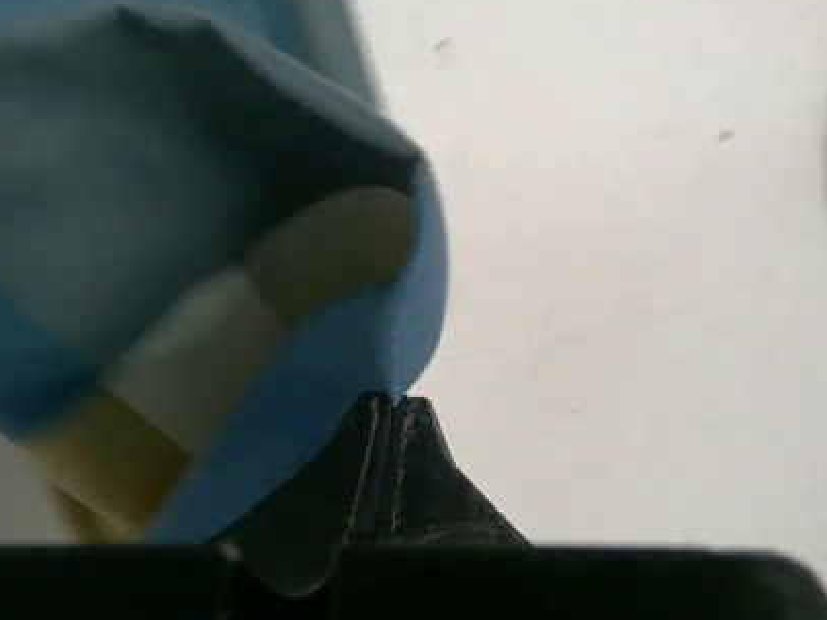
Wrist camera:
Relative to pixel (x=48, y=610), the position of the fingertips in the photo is higher.
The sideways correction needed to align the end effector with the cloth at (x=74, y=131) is 10.5 cm left.
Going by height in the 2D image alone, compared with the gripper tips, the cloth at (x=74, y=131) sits higher.
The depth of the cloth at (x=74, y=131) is 25.1 cm.
